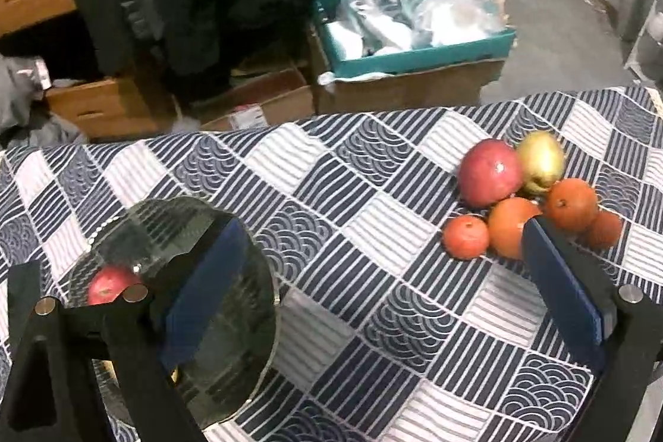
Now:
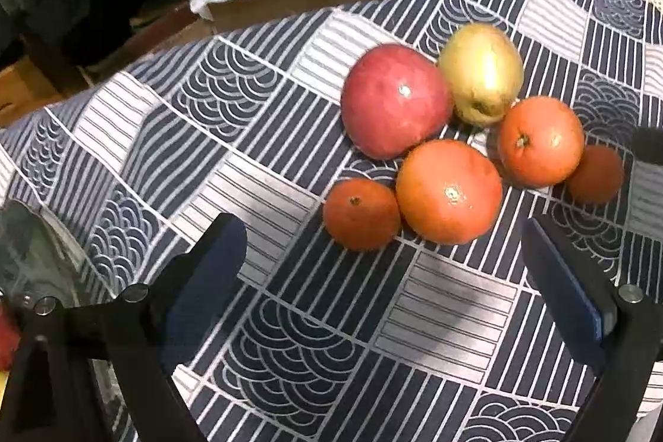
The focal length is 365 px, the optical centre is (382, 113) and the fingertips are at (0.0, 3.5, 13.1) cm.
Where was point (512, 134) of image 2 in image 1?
[555, 200]
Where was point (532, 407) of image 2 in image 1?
[558, 365]
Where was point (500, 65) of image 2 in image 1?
[553, 158]
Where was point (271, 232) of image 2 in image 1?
[405, 244]
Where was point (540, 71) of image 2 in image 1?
[575, 163]
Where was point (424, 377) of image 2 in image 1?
[493, 340]
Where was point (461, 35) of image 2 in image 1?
[530, 137]
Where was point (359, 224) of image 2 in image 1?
[469, 240]
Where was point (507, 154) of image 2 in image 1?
[551, 211]
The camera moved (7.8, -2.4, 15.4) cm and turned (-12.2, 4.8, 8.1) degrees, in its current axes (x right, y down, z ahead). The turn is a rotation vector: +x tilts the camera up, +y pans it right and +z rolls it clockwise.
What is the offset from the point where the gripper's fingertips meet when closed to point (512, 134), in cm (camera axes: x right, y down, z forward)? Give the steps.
Match in image 1: (555, 200)
Lens distortion: too large to triangulate
Estimated depth ≈ 23.0 cm
Right of the camera ≈ 8.6 cm
Down from the camera ≈ 1.4 cm
From the fingertips = (right, down, depth) - fingertips = (8.6, 1.4, 23.0) - (0.0, 3.5, 13.1) = (8.6, -2.1, 9.9) cm
Is that point where the fingertips would close? no
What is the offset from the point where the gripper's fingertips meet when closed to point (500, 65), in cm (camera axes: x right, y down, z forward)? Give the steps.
Match in image 1: (553, 158)
Lens distortion: too large to triangulate
Estimated depth ≈ 22.9 cm
Right of the camera ≈ 7.7 cm
Down from the camera ≈ -3.2 cm
From the fingertips = (right, down, depth) - fingertips = (7.7, -3.2, 22.9) - (0.0, 3.5, 13.1) = (7.7, -6.7, 9.8) cm
Is that point where the fingertips would close? no
